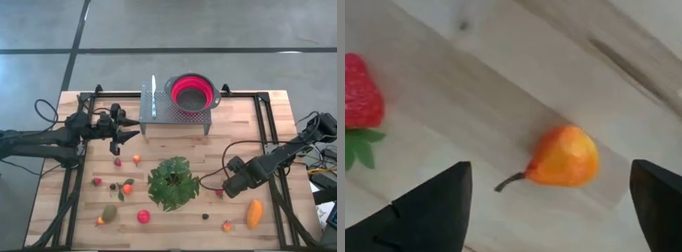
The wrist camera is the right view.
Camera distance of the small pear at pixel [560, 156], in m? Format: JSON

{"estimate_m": 0.153}

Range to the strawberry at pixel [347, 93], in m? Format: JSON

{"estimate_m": 0.147}

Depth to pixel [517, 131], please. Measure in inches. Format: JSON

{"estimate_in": 7.0}

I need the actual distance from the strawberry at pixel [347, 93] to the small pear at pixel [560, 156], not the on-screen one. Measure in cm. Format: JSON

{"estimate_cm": 9.7}

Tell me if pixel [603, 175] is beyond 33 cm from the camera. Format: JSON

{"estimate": false}

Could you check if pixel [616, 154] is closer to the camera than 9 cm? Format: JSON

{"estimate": false}

